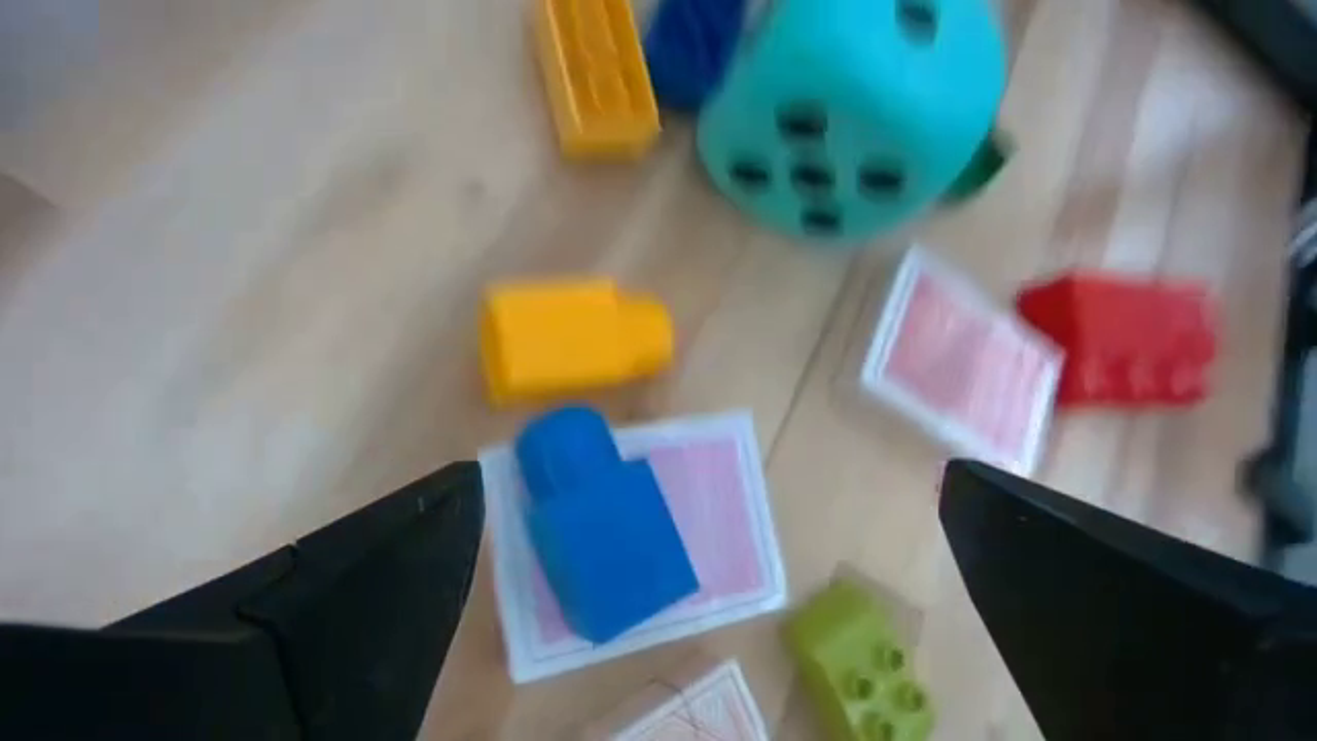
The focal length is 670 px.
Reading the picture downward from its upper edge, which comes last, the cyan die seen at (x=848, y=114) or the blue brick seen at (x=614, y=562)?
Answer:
The blue brick
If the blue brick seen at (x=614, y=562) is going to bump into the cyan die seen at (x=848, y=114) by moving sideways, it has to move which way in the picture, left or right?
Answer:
Right
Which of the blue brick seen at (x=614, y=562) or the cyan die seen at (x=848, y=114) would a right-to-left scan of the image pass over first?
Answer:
The cyan die
